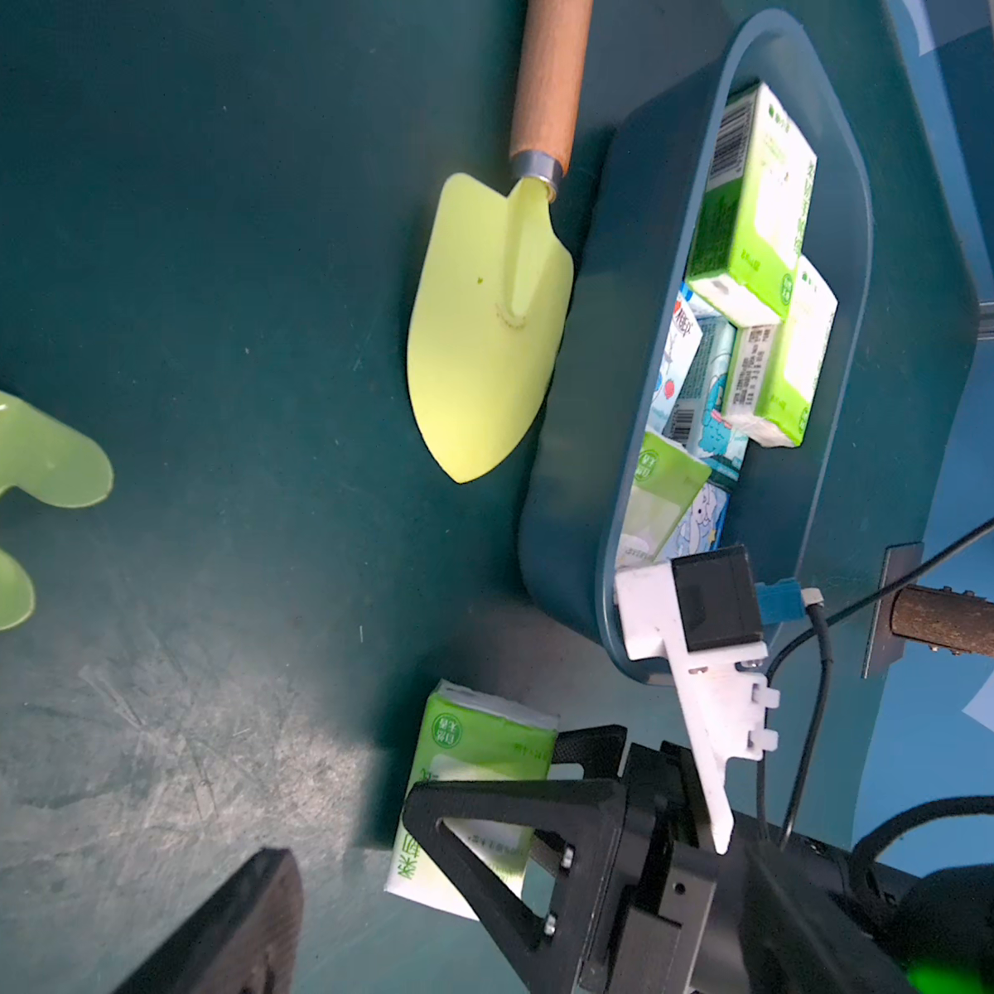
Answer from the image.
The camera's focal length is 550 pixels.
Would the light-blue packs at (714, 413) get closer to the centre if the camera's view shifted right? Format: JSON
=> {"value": "yes"}
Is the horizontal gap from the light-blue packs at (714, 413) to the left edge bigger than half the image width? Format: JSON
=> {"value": "yes"}
